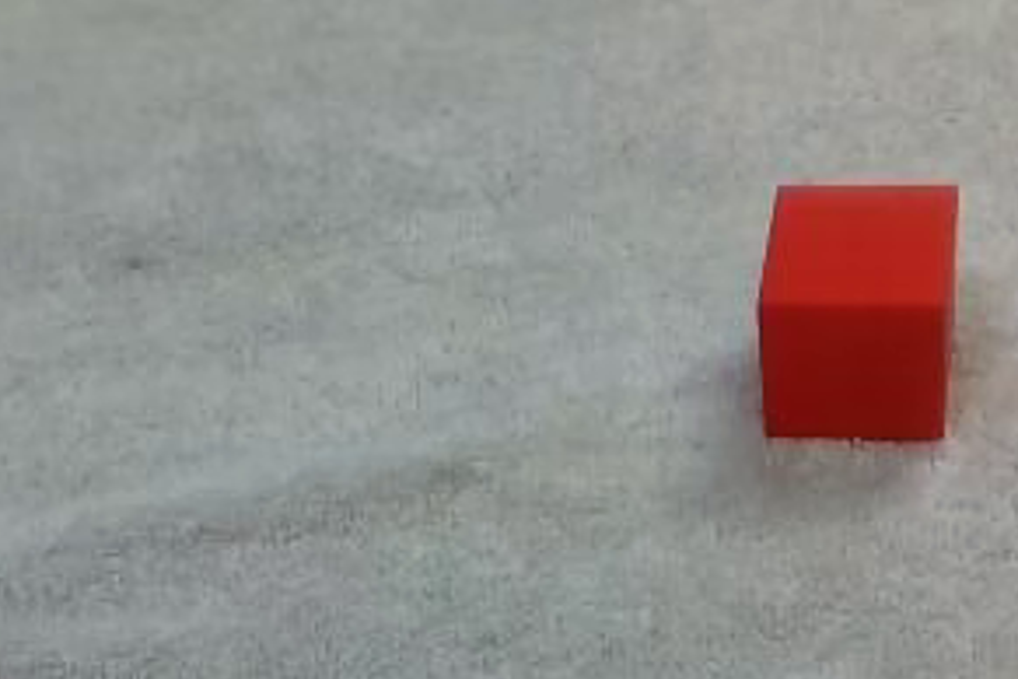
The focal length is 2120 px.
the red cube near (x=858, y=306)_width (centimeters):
3.9
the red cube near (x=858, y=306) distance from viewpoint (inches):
17.0
